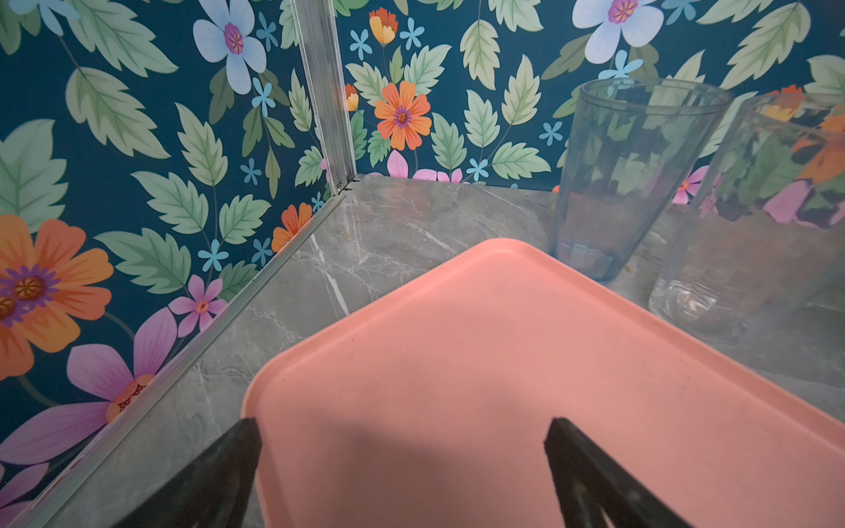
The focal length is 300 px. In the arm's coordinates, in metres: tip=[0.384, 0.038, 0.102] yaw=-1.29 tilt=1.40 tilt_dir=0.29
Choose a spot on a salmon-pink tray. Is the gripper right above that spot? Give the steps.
Salmon-pink tray: at (406, 409)
Spot straight below the gripper: (415, 527)
Error right in the picture ≈ -0.005 m
Error up in the picture ≈ 0.057 m
Picture right, in the arm's axes = (cos(yaw), sin(yaw)) = (cos(-1.29), sin(-1.29)) = (0.277, -0.961)
Picture up, in the arm's axes = (-sin(yaw), cos(yaw)) = (0.961, 0.277)
Move = error right × picture right + error up × picture up = -0.005 × (0.277, -0.961) + 0.057 × (0.961, 0.277) = (0.053, 0.021) m
Goal = tip + move = (0.384, 0.038) + (0.053, 0.021) = (0.437, 0.059) m
Length of the move = √(0.053² + 0.021²) = 0.057 m
Lined up (within 0.02 m)? 0.057 ≥ 0.02, so no
